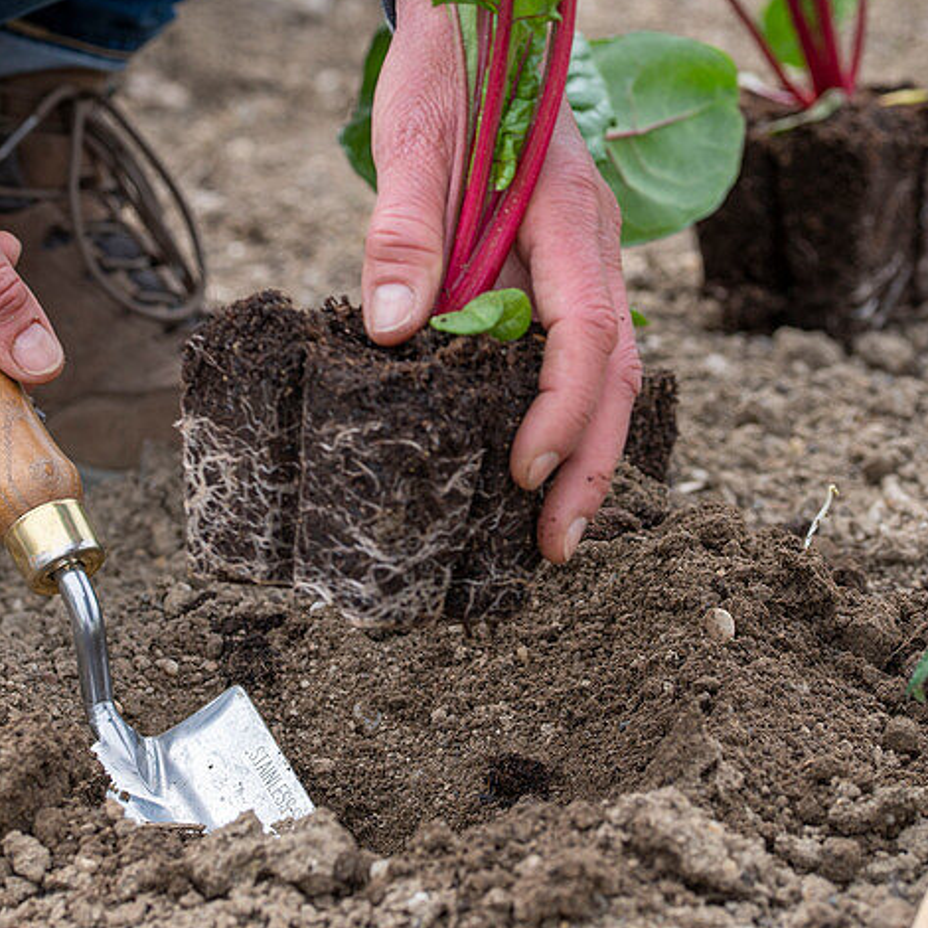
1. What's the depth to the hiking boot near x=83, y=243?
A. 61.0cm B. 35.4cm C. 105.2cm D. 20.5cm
C
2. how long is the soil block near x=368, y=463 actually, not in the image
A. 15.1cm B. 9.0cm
A
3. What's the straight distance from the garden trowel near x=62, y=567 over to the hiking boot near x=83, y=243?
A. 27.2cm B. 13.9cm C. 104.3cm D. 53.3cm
A
